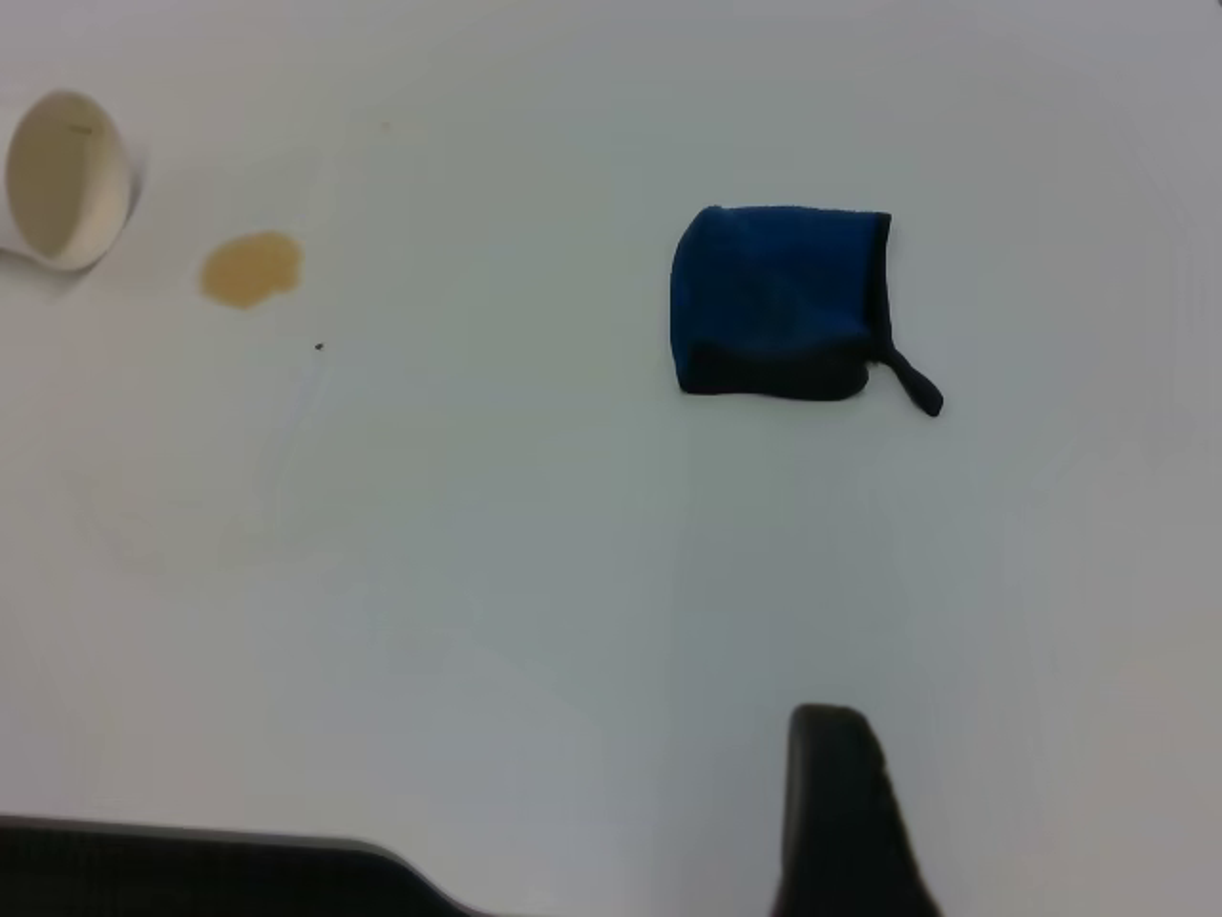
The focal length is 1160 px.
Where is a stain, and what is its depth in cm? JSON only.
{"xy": [256, 266], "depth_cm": 62.7}
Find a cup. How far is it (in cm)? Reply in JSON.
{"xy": [65, 195], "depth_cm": 61.7}
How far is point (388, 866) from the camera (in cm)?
46.4
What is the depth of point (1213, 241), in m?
0.640
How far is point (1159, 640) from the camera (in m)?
0.517
